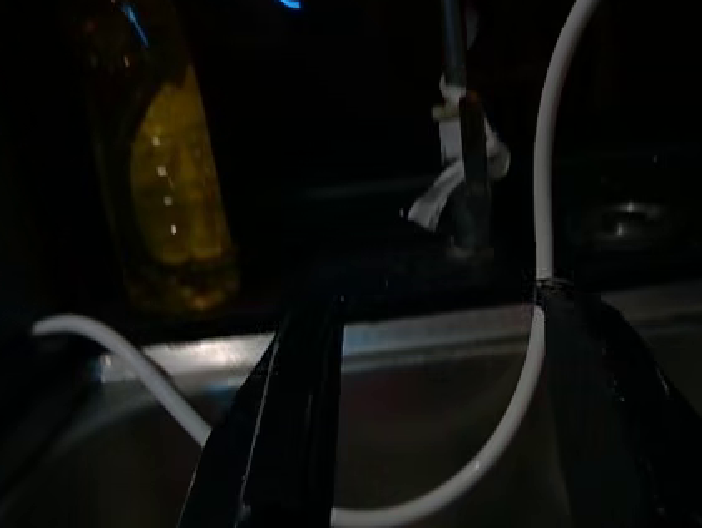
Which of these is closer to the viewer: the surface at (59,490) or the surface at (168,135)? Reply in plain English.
The surface at (59,490) sits closer.
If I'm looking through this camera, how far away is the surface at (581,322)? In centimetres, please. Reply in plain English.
The camera is 9.4 cm from the surface at (581,322).
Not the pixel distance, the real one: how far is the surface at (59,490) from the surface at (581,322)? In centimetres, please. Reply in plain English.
That's roughly 35.5 cm.
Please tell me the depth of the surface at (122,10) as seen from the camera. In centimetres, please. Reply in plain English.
40.6 cm.
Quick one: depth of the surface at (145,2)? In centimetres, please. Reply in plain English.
Looks like 40.5 cm.
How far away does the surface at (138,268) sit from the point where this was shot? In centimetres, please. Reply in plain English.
The depth is 47.8 cm.
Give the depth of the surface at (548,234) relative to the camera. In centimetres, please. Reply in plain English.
39.3 cm or so.
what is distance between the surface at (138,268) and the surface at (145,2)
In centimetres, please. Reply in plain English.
Roughly 17.9 cm.
